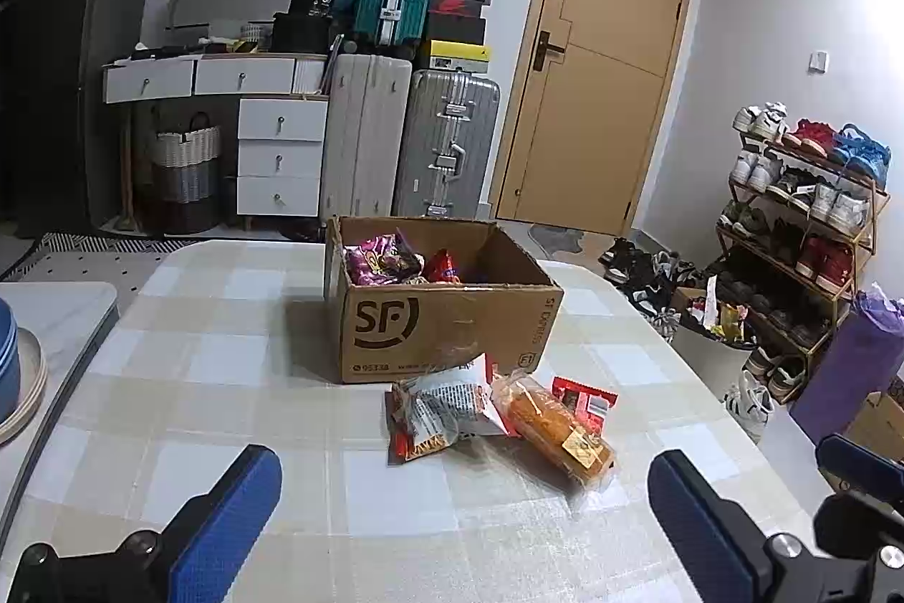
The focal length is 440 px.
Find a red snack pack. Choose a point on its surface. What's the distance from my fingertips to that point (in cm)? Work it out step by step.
Where the fingertips would meet: at (470, 437), depth: about 13.1 cm
Red snack pack: at (585, 401), depth: about 51.2 cm
Ahead = object depth - fingertip depth = 51.2 - 13.1 = 38.1 cm
Right of the fingertips: about 13.8 cm
Down from the fingertips: about 6.1 cm
Total distance = sqrt(ahead^2 + right^2 + down^2) = sqrt(38.1^2 + 13.8^2 + 6.1^2) = 41.0 cm
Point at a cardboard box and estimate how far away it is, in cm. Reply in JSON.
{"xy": [398, 330], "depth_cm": 48.0}
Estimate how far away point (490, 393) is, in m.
0.45
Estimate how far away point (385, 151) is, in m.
2.04
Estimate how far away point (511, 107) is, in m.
2.58
